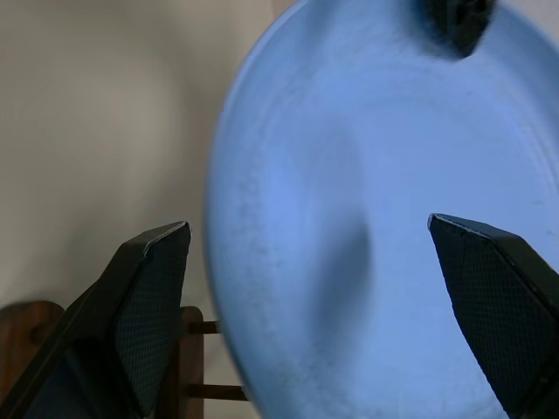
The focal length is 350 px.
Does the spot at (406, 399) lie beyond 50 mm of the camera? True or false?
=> true
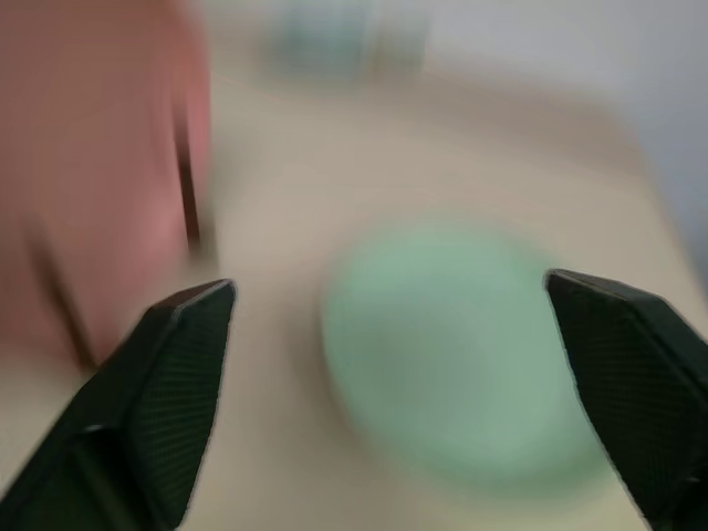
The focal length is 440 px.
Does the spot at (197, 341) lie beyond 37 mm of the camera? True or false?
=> true
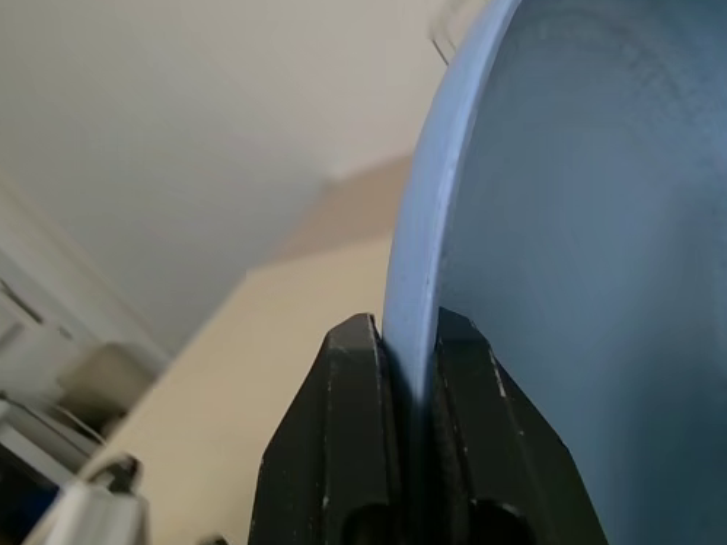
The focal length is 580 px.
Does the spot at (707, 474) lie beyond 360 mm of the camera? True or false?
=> false
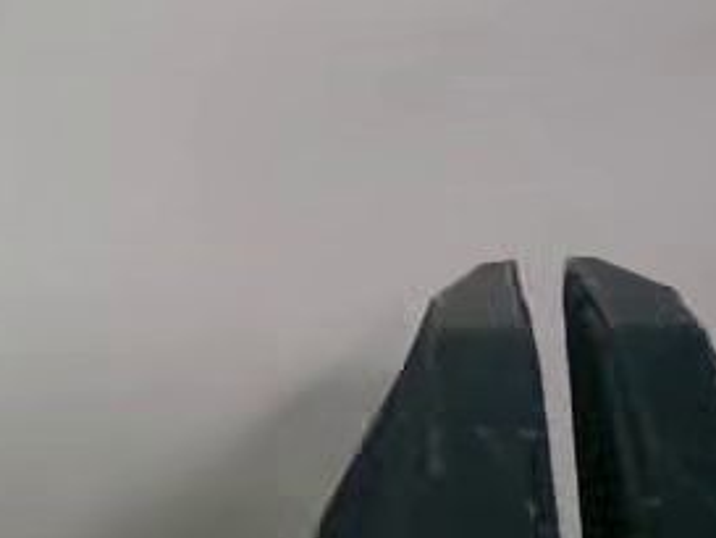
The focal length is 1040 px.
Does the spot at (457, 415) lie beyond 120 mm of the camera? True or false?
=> false
